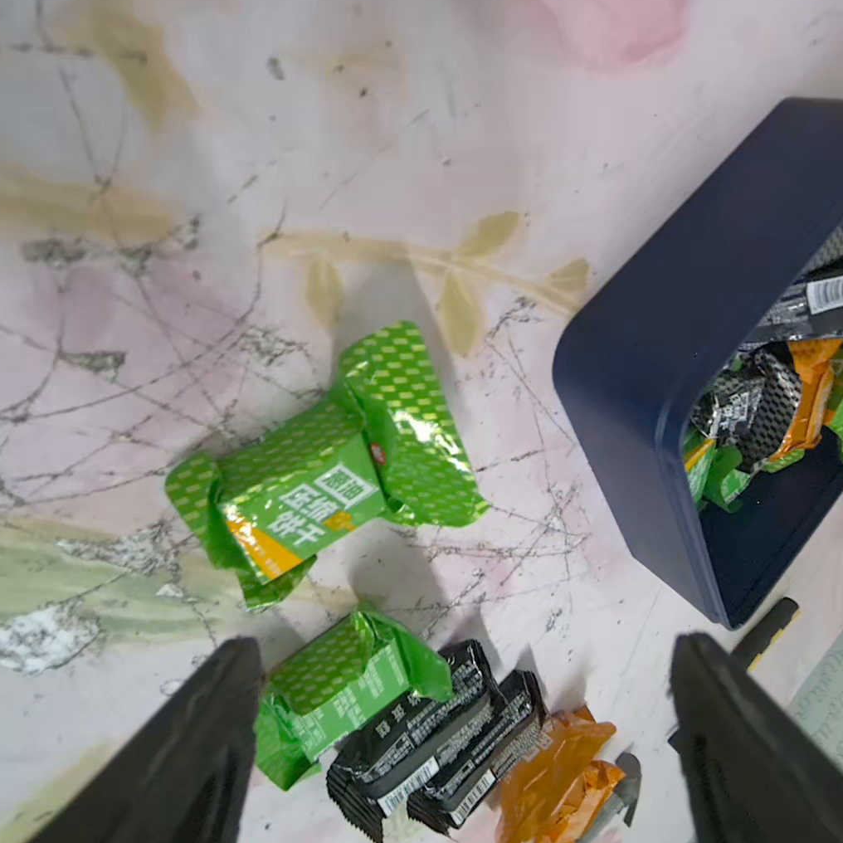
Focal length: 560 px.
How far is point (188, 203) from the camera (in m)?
0.133
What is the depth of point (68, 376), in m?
0.130
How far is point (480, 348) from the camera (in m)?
0.202
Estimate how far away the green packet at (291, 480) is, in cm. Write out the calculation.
Physical size: about 7.5 cm
Opposite edges: (186, 523), (450, 416)
Apparent size = sqrt((450 - 186)^2 + (523 - 416)^2) = 285 px
Depth = focal length * physical size / apparent size = 560 * 7.5 / 285 = 14.7 cm
